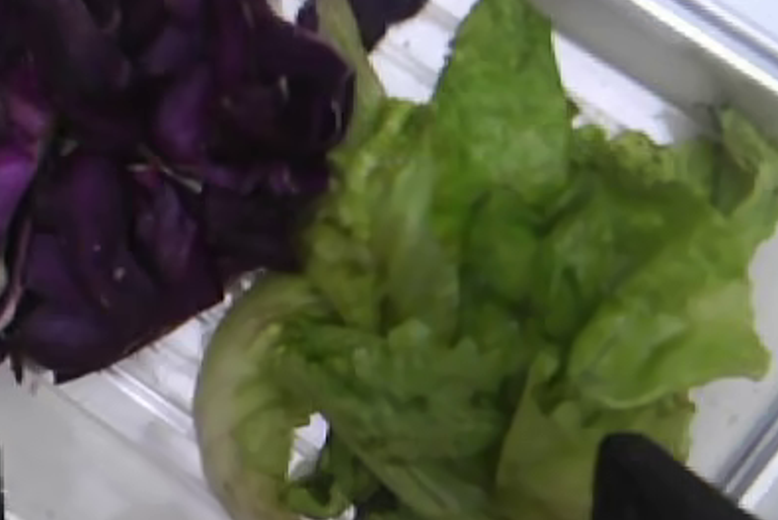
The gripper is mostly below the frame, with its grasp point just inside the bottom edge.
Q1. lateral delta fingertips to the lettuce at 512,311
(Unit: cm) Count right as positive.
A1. 3.7

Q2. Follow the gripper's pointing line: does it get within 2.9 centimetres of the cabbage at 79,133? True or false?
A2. False

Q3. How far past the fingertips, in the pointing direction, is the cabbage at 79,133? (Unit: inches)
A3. 3.3

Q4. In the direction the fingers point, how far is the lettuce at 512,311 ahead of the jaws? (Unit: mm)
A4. 52

